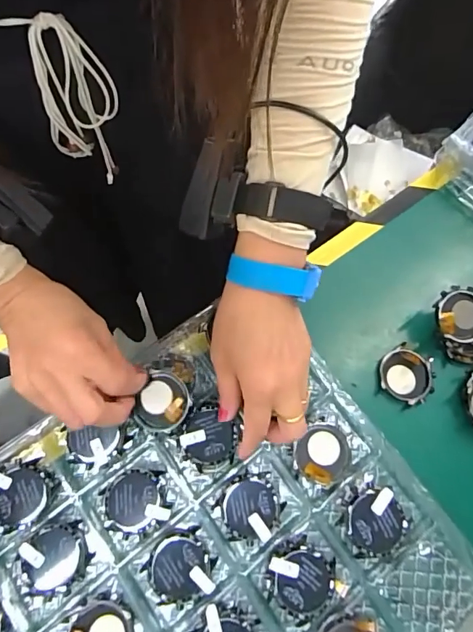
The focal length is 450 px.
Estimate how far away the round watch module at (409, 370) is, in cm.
40.5
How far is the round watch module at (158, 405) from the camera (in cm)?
35.4
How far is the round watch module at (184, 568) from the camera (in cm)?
33.1
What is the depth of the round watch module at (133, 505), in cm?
34.7
